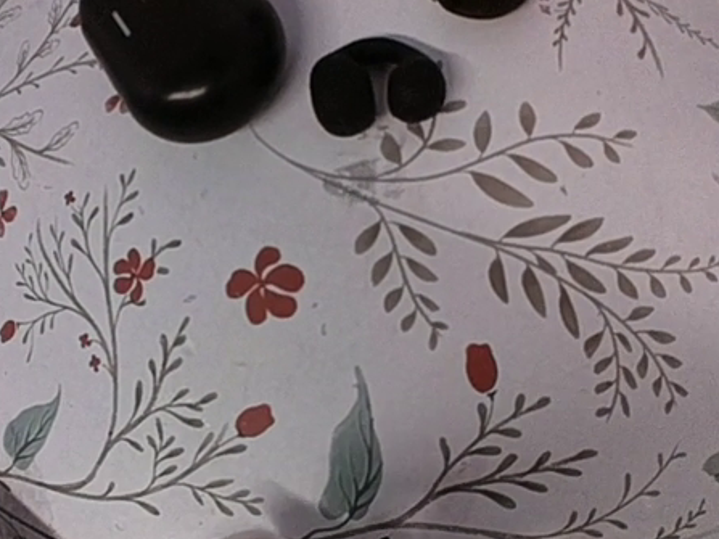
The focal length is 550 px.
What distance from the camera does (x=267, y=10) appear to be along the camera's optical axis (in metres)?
0.107

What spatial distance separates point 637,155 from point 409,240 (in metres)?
0.050

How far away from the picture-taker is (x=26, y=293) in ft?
0.440

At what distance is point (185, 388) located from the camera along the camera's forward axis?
11.8cm

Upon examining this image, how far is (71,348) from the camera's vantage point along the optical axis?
0.128 metres

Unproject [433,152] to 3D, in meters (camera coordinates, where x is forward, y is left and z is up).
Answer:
(0.110, -0.015, 0.024)

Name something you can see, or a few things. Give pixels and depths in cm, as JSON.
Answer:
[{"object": "black case", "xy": [180, 31], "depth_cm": 10.4}, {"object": "table", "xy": [558, 394], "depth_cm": 9.9}]

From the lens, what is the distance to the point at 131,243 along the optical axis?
12.6cm

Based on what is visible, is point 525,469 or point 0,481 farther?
point 0,481

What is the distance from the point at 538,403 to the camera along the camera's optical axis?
0.100 meters

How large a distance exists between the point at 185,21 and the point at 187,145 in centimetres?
3.1

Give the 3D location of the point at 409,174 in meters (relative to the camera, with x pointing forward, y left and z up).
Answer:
(0.111, -0.010, 0.019)

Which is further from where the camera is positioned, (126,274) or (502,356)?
(126,274)

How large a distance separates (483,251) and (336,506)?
6.0 centimetres

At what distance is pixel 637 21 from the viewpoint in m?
0.102

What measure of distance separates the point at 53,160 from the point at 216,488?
10.0cm

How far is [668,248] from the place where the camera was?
9.7cm
